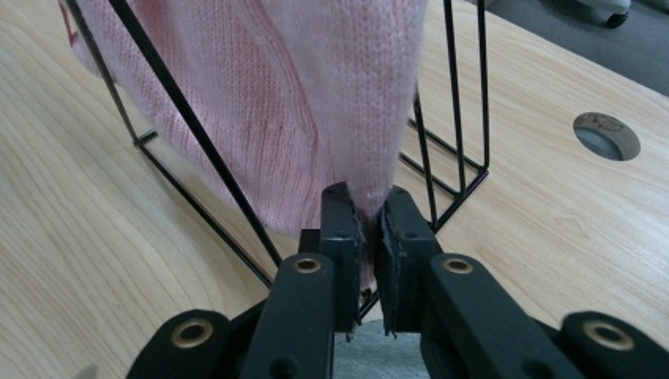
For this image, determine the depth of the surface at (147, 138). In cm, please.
24.3 cm

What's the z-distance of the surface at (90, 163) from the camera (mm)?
231 mm

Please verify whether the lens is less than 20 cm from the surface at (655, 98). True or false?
False

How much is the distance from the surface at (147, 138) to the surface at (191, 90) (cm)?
12.5 cm

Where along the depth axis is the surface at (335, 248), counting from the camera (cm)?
7.7 cm

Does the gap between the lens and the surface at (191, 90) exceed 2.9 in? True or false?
True

